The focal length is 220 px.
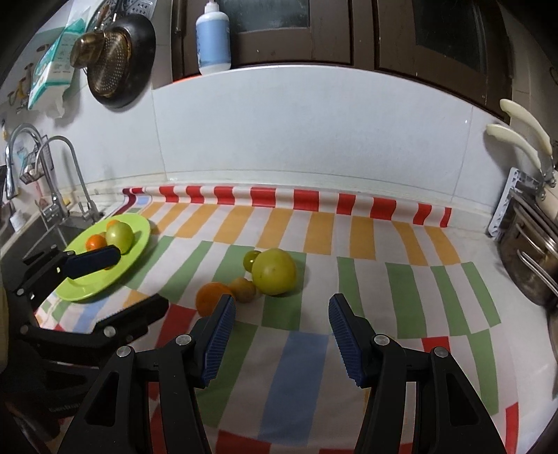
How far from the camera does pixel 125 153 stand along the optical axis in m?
0.380

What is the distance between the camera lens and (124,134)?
0.349 m

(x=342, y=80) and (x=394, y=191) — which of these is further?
(x=394, y=191)

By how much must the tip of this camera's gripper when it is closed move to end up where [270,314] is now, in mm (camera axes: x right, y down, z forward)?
(-13, 39, 82)

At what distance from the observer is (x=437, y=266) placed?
25.0cm

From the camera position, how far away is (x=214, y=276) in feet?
0.831

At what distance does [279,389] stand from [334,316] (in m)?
0.099

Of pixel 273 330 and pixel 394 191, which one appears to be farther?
pixel 394 191

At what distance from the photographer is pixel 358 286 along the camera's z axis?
0.237 metres

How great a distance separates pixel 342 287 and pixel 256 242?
13.6cm

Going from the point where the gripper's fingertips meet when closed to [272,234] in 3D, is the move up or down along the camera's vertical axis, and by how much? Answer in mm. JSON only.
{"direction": "up", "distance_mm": 45}

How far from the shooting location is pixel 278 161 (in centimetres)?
35.1

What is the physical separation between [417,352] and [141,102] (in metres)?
0.527

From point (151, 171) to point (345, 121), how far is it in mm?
410

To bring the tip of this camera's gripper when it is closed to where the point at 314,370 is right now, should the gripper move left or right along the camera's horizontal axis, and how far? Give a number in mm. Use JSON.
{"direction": "right", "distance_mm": 28}

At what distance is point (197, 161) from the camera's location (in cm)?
37.5

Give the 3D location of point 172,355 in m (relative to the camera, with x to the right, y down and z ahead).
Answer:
(-0.040, 0.042, 0.063)

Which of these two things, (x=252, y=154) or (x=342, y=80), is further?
(x=252, y=154)

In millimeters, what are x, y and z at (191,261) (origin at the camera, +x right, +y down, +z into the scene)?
(-122, 29, 273)

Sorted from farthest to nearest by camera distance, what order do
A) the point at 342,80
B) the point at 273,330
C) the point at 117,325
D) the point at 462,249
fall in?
the point at 462,249
the point at 342,80
the point at 273,330
the point at 117,325

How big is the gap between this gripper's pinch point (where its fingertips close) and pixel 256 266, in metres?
0.092

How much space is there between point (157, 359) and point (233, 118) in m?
0.354

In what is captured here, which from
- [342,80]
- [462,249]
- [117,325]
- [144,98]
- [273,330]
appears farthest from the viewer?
[144,98]

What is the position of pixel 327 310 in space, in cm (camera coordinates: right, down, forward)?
(4.8, 7.3, 21.3)

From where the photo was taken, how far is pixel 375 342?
0.238 feet

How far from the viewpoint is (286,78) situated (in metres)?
0.259

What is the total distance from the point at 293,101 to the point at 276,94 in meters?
0.030
